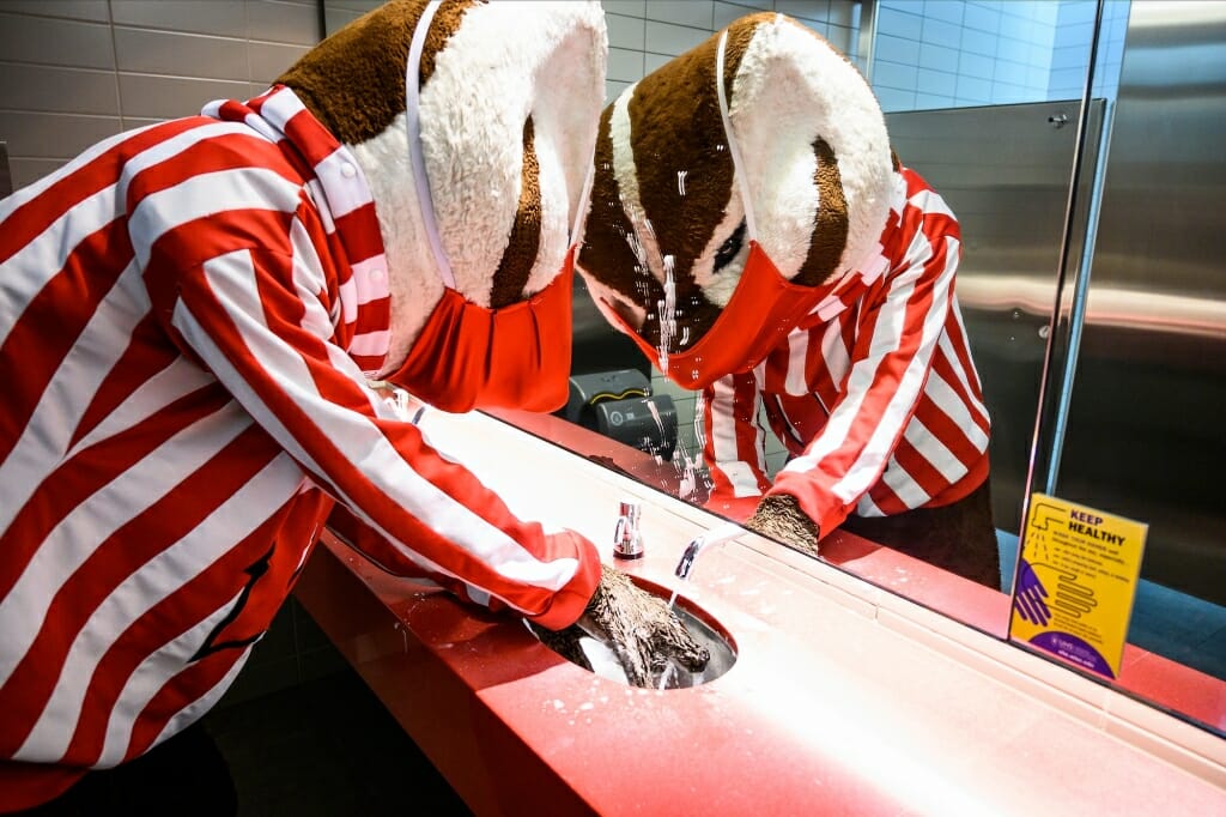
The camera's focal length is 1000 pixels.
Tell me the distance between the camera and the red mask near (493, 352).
The distance between the lens and the red mask near (493, 352) is 116.4 cm.
